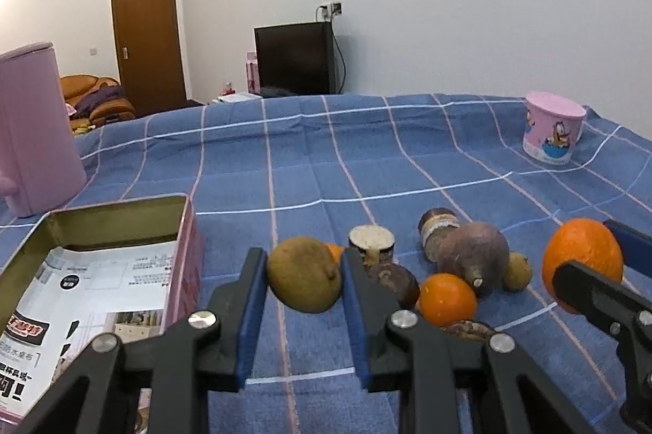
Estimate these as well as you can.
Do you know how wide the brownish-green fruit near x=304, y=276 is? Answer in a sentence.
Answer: Measured across, the brownish-green fruit near x=304, y=276 comes to 25 mm.
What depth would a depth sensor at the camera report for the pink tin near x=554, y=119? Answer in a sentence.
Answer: The pink tin near x=554, y=119 lies at roughly 345 mm from the camera.
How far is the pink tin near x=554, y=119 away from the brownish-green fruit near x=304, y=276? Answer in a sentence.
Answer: The pink tin near x=554, y=119 and the brownish-green fruit near x=304, y=276 are 432 mm apart.
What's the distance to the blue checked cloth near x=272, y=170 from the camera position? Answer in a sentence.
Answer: By my estimate, the blue checked cloth near x=272, y=170 is 396 mm from the camera.
